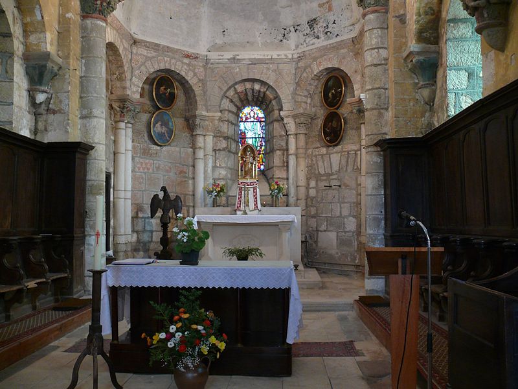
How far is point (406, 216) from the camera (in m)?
3.576
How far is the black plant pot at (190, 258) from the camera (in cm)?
470.7
